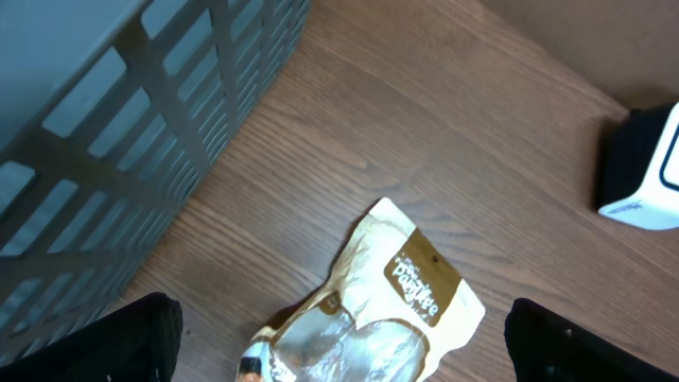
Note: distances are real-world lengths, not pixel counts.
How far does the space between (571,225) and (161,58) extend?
0.429 meters

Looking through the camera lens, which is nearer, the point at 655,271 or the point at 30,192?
the point at 30,192

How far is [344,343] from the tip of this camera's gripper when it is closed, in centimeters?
20.4

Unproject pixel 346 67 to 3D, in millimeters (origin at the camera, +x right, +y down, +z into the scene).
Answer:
(6, -133, 366)

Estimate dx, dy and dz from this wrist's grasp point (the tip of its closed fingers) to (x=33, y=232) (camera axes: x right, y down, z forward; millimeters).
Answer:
(-94, -21, 10)

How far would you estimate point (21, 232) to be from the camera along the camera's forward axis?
0.329 feet

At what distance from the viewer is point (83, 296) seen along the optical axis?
0.187 m

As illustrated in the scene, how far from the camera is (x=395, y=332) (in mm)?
295

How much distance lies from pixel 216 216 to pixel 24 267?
20.1 cm

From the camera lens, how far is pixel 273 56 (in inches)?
9.48

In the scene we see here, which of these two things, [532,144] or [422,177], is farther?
[532,144]

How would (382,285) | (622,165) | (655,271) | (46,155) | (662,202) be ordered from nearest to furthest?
(46,155), (382,285), (662,202), (622,165), (655,271)

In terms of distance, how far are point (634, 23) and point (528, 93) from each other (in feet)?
0.375

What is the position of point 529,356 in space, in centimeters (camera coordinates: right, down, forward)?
(4.7, 4.1, 8.5)

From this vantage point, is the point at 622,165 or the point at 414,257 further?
the point at 622,165

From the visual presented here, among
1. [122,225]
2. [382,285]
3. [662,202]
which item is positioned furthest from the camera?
[662,202]

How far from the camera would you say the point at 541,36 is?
1.367ft

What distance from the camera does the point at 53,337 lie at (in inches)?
7.22

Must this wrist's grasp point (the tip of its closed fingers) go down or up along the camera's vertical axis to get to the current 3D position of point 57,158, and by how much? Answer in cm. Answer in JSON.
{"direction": "up", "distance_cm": 4.3}

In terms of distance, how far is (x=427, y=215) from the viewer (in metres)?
0.354

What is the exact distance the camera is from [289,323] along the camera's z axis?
28.8 cm

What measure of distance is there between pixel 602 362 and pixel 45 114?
129 mm

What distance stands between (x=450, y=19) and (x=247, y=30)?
32.2cm

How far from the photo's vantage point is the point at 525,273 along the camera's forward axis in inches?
14.35

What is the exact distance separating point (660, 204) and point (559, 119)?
0.439ft

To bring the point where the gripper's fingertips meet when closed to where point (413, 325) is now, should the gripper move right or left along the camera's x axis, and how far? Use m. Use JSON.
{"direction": "right", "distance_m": 0.064}

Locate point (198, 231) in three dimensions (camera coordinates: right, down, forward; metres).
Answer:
(-0.127, 0.036, 0.308)
